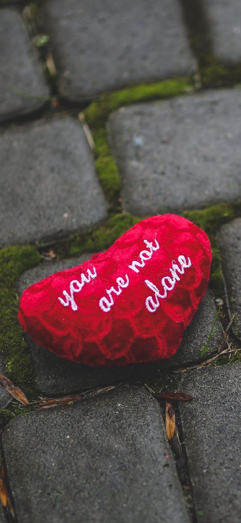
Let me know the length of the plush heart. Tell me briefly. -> About 0.095 m.
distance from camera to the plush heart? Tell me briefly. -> 0.313 m, roughly.
